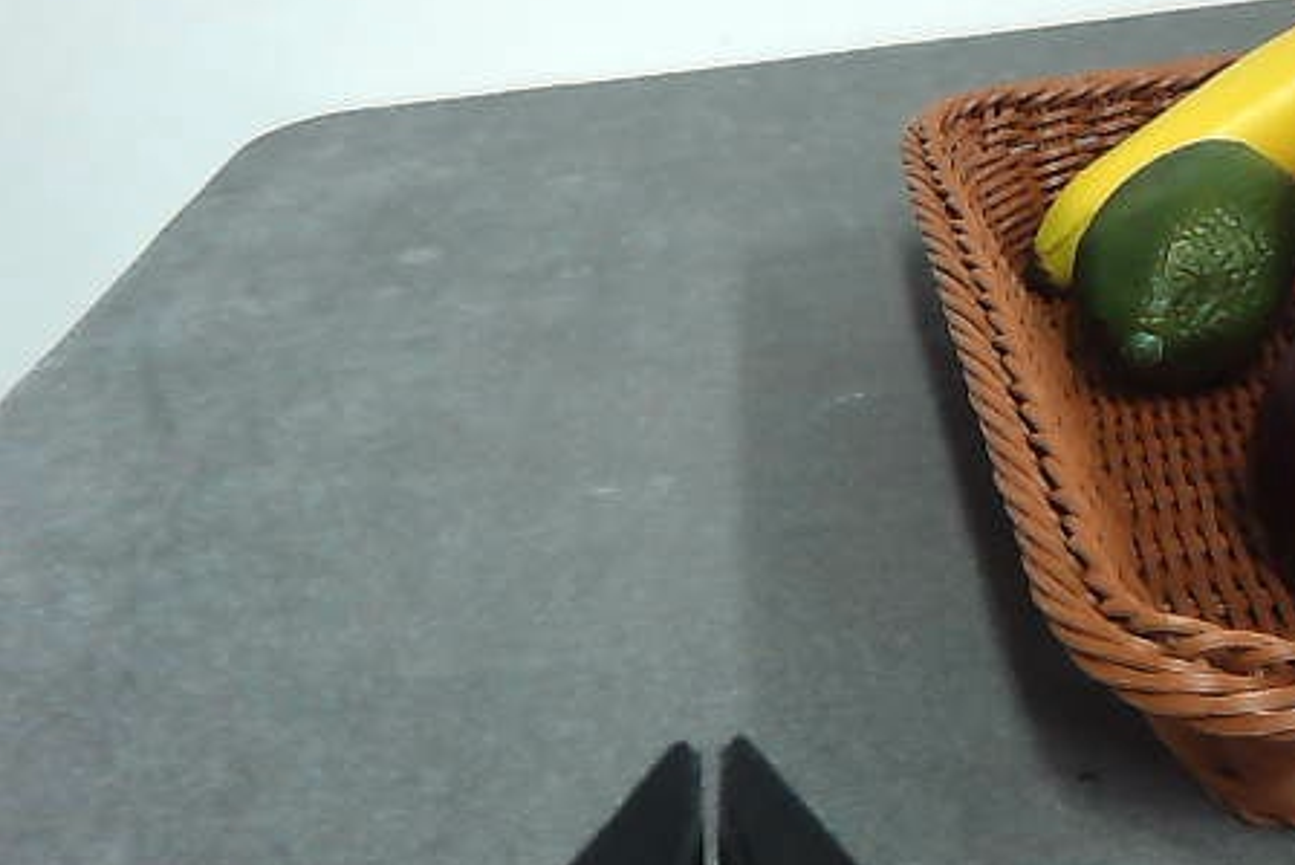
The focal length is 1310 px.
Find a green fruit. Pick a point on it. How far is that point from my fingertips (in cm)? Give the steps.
Where the fingertips would meet: at (723, 780), depth ≈ 12.3 cm
Green fruit: at (1189, 258), depth ≈ 33.4 cm
Ahead = object depth - fingertip depth = 33.4 - 12.3 = 21.1 cm
Right of the fingertips ≈ 12.0 cm
Down from the fingertips ≈ -8.2 cm
Distance = √(ahead² + right² + down²) = √(21.1² + 12.0² + (-8.2)²) = 25.6 cm
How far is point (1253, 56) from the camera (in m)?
0.401
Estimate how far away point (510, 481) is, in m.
0.387
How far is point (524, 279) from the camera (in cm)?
50.9
